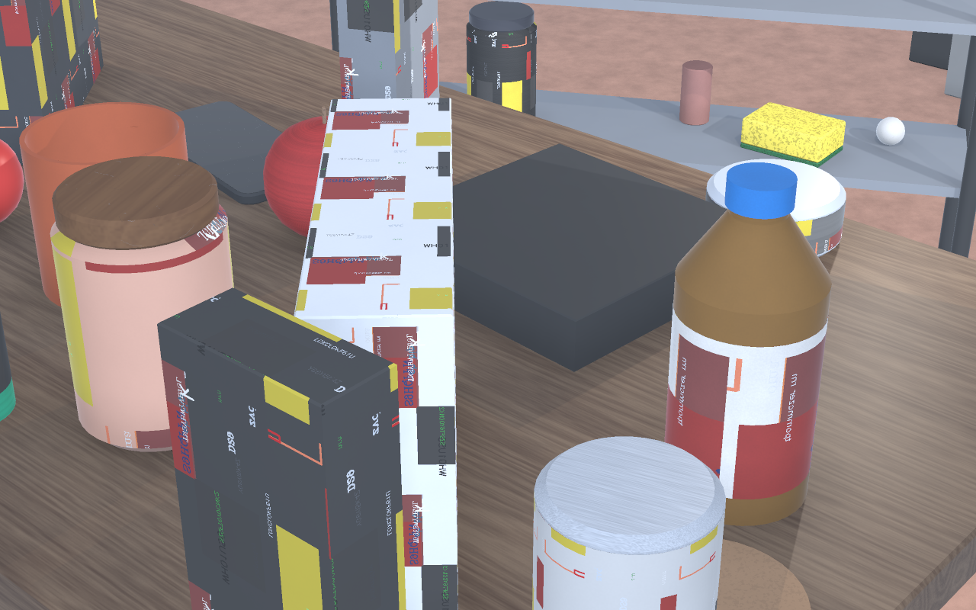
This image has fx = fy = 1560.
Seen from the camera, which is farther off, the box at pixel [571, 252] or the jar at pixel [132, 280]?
the box

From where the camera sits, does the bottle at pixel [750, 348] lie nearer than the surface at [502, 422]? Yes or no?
yes

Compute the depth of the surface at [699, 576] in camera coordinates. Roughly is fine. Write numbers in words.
five hundred twenty-five millimetres

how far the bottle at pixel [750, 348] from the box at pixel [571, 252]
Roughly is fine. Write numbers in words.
two hundred thirty millimetres

